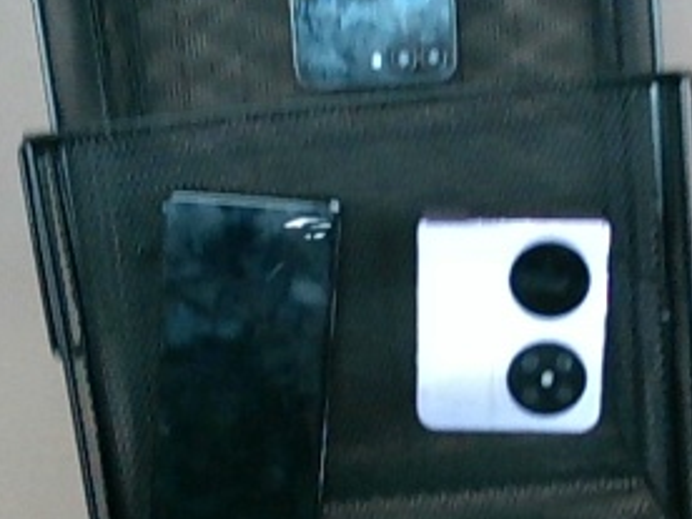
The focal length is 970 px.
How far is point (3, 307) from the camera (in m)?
0.532
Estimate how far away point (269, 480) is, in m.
0.405
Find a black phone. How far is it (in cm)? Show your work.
Location: (249, 262)
Opposite edges: (159, 377), (324, 384)
Apparent size = √((324 − 159)² + (384 − 377)²) = 165 px
Actual size ≈ 6.8 cm
Distance from the camera = focal length × actual size ÷ apparent size = 970 × 6.8 ÷ 165 = 40.0 cm
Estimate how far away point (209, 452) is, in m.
0.404
